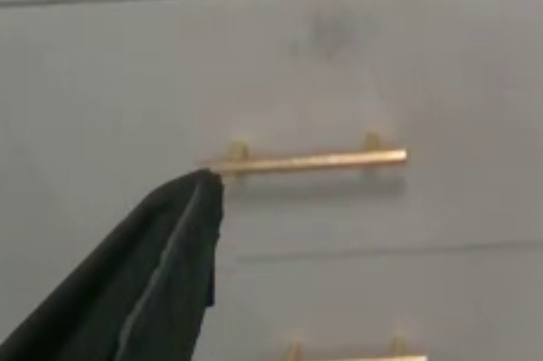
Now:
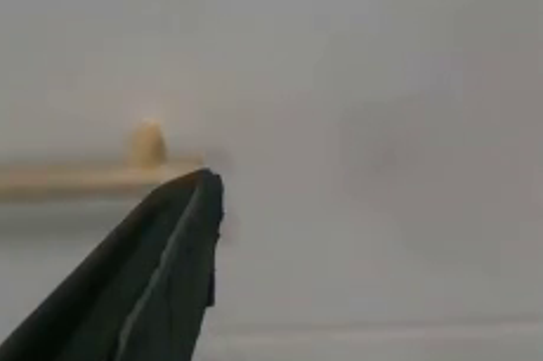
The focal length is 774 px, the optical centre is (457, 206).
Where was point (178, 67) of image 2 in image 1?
out of view
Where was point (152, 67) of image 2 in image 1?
out of view
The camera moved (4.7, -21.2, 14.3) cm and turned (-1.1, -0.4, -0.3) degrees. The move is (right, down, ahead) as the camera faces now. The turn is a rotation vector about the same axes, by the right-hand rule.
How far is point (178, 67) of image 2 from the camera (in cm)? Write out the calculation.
Match in image 1: out of view, so can't triangulate
Estimated depth: about 27.8 cm
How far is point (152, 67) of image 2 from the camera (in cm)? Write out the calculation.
Match in image 1: out of view, so can't triangulate
Estimated depth: about 27.6 cm
